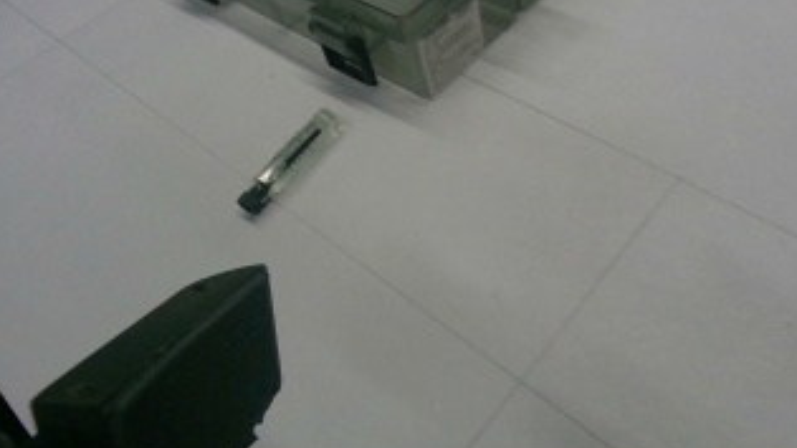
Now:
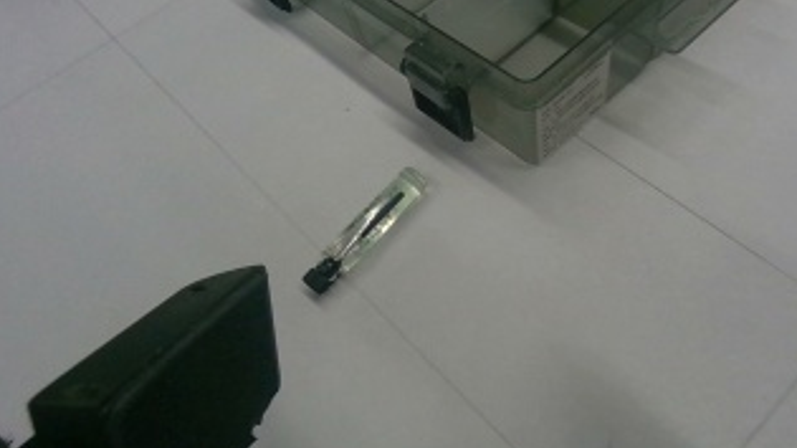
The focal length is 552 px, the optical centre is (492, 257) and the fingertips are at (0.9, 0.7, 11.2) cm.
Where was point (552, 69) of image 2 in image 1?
[425, 7]
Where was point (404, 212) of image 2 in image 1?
[323, 145]
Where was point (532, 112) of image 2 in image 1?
[414, 44]
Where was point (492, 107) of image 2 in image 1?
[388, 53]
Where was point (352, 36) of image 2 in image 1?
[274, 19]
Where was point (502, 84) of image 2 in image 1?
[387, 25]
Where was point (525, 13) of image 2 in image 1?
out of view
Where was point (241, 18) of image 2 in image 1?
[175, 15]
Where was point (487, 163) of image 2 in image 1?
[391, 103]
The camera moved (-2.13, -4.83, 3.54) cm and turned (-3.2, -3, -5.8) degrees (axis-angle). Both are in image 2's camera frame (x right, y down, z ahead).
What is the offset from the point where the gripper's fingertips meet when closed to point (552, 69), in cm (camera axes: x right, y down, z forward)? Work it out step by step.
In image 1: (425, 7)
Lens distortion: small
Corrected for the turn = (425, 7) rotated by (3.2, 3, 5.8) degrees = (480, -34)
Shift in y = -34 - 69 = -103 px
Pixels from centre = -34 - 257 = -291 px
Depth = (focal length * move down - pixels from centre * move ahead) / shift = (552 * (-4.83) - (-291) * 3.54) / (-103) = (-2666.16 - (-1030.14)) / (-103) = -1636.02 / (-103) = 15.9 cm
Right of the camera = (x - centre x) * depth / focal length = (552 - 492) * 15.9 / 552 = 1.7 cm
Down from the camera = (y - centre y) * depth / focal length = (69 - 257) * 15.9 / 552 = -5.4 cm
From the fingertips = (right, down, depth) - fingertips = (1.7, -5.4, 15.9) - (0.9, 0.7, 11.2) = (0.8, -6.1, 4.7) cm
Between the fingers? no
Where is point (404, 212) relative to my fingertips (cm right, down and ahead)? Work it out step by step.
In image 1: (323, 145)
Lens distortion: small
Corrected for the turn = (323, 145) rotated by (3.2, 3, 5.8) degrees = (366, 99)
Shift in y = 99 - 212 = -113 px
Pixels from centre = 99 - 257 = -158 px
Depth = (focal length * move down - pixels from centre * move ahead) / shift = (552 * (-4.83) - (-158) * 3.54) / (-113) = (-2666.16 - (-559.32)) / (-113) = -2106.84 / (-113) = 18.6 cm
Right of the camera = (x - centre x) * depth / focal length = (404 - 492) * 18.6 / 552 = -3.0 cm
Down from the camera = (y - centre y) * depth / focal length = (212 - 257) * 18.6 / 552 = -1.5 cm
From the fingertips = (right, down, depth) - fingertips = (-3.0, -1.5, 18.6) - (0.9, 0.7, 11.2) = (-3.9, -2.2, 7.4) cm
Between the fingers? no
